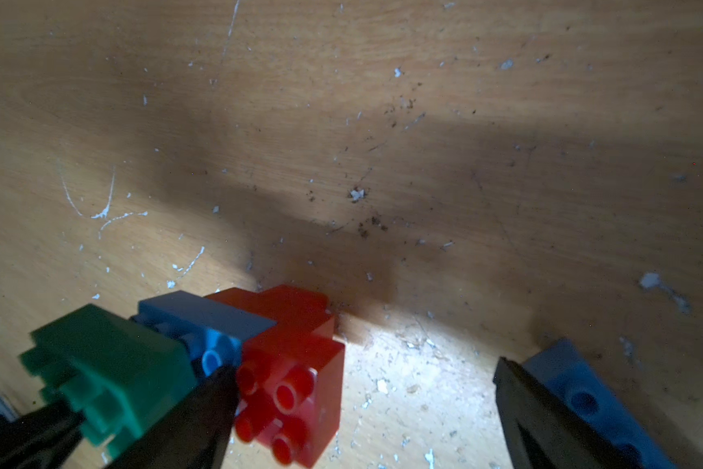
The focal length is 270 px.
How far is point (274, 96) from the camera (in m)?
0.155
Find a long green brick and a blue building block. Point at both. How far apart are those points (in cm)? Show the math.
Long green brick: pixel (107, 364), depth ~ 8.3 cm
Blue building block: pixel (210, 325), depth ~ 9.8 cm
Difference across the image ~ 2.4 cm
Depth difference = 9.8 - 8.3 = 1.5 cm
Straight-line distance = sqrt(difference across the image**2 + depth difference**2) = sqrt(2.4**2 + 1.5**2) = 2.8 cm
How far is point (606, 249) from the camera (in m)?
0.099
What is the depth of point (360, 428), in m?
0.140
